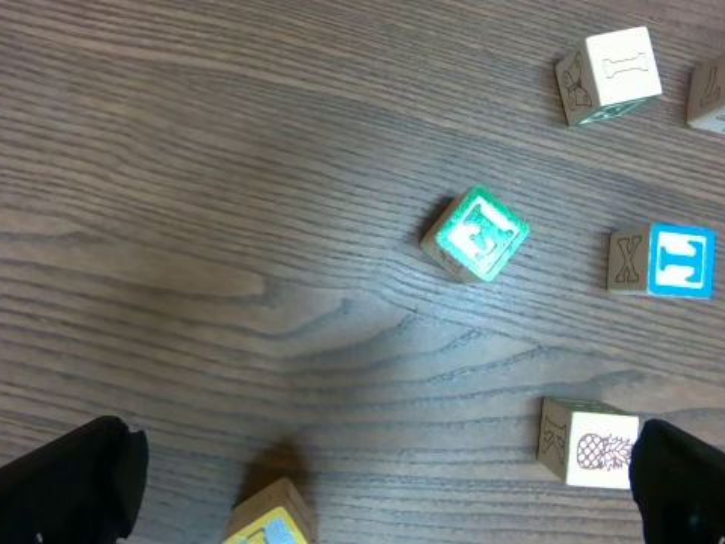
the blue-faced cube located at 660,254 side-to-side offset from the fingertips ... right by 4.9 inches
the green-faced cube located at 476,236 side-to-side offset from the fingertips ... right by 1.7 inches
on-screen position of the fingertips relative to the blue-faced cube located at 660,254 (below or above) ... below
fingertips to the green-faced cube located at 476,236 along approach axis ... 4.6 inches
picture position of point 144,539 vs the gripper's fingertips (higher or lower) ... lower
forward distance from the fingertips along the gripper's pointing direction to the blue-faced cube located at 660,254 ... 4.8 inches
